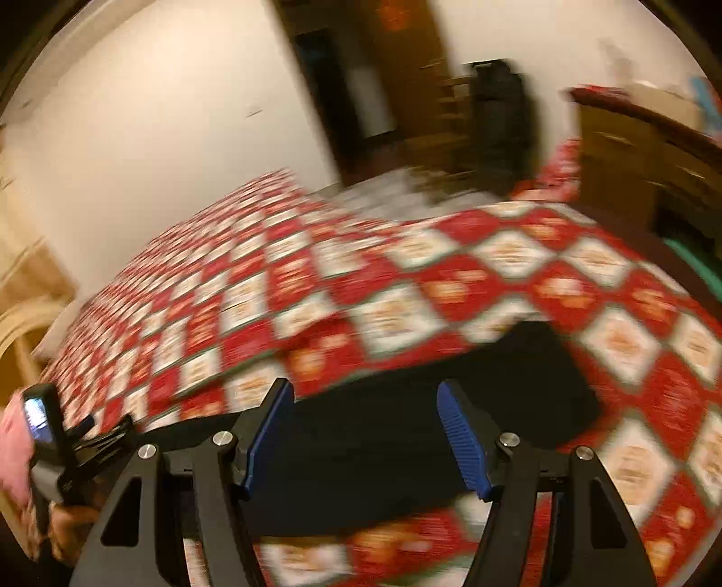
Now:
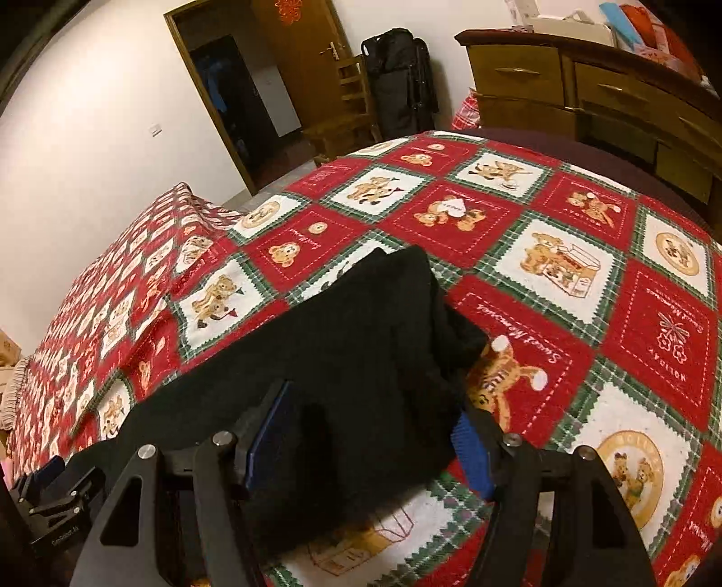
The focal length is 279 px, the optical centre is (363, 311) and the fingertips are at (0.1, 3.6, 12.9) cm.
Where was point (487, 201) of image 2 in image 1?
[590, 285]
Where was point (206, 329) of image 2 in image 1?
[390, 339]
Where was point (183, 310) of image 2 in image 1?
[359, 316]
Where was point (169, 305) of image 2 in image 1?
[341, 307]
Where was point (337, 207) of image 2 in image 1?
[485, 260]
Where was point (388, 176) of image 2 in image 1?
[520, 242]
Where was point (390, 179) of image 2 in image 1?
[522, 246]
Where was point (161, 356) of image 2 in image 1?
[340, 351]
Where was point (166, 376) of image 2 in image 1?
[356, 371]
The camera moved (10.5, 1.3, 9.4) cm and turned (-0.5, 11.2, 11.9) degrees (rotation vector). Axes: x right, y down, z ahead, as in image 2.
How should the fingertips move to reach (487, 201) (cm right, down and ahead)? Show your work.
Match in image 1: (590, 285)
Lens distortion: too large to triangulate
Depth ≈ 22.6 cm
Right of the camera ≈ 11.5 cm
Down from the camera ≈ -10.2 cm
Offset = (right, down, depth) - fingertips = (11.5, -10.2, 22.6) - (0.1, 3.6, 12.9) = (11.4, -13.8, 9.7) cm
Would the fingertips close on that exact spot? no
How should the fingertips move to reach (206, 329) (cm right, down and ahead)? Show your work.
Match in image 1: (390, 339)
Lens distortion: too large to triangulate
Depth ≈ 20.4 cm
Right of the camera ≈ -13.0 cm
Down from the camera ≈ 1.5 cm
Offset = (right, down, depth) - fingertips = (-13.0, 1.5, 20.4) - (0.1, 3.6, 12.9) = (-13.1, -2.1, 7.5) cm
Would the fingertips close on that exact spot? no
